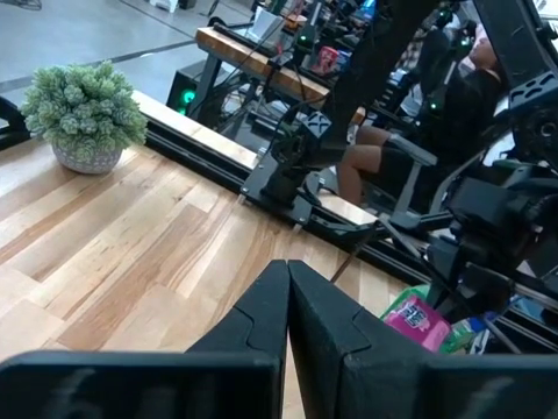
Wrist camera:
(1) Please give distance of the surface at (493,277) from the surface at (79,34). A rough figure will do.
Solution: about 396 centimeters
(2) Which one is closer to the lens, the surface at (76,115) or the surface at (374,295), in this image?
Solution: the surface at (76,115)
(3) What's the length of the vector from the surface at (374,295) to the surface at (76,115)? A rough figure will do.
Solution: about 50 centimeters
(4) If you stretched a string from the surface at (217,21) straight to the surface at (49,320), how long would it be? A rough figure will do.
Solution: about 174 centimeters
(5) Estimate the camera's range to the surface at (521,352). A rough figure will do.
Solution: about 68 centimeters
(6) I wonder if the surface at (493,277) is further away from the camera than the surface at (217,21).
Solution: no
